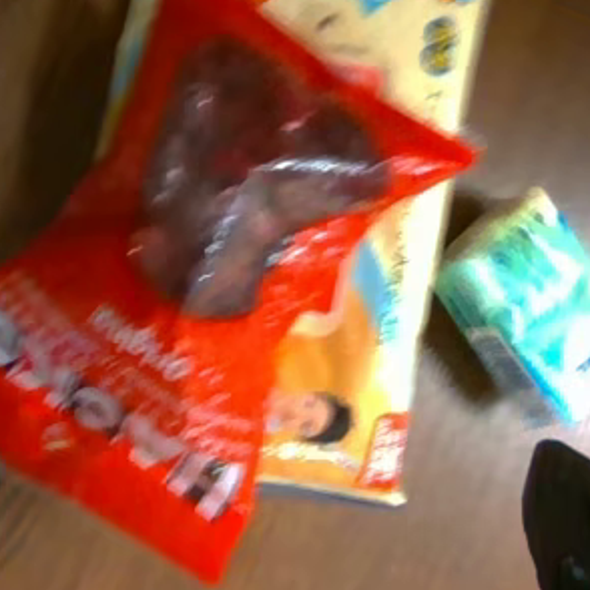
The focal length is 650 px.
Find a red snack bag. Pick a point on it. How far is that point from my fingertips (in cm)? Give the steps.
Where the fingertips would meet: at (255, 471), depth ≈ 9.5 cm
Red snack bag: at (91, 358), depth ≈ 17.5 cm
Ahead = object depth - fingertip depth = 17.5 - 9.5 = 8.0 cm
Right of the fingertips ≈ -4.4 cm
Down from the fingertips ≈ -0.1 cm
Distance = √(ahead² + right² + down²) = √(8.0² + (-4.4)² + (-0.1)²) = 9.1 cm
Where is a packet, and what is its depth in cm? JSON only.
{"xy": [528, 293], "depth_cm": 24.1}
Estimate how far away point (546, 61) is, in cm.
27.8
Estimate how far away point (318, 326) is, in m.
0.21
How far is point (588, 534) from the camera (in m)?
0.08
